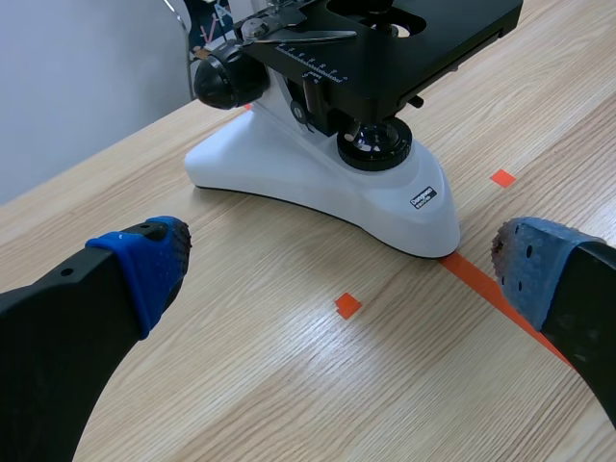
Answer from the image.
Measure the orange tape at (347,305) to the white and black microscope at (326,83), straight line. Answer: roughly 18.6 cm
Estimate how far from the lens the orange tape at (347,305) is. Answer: roughly 32.9 cm
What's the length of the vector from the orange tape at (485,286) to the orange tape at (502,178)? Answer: roughly 13.2 cm
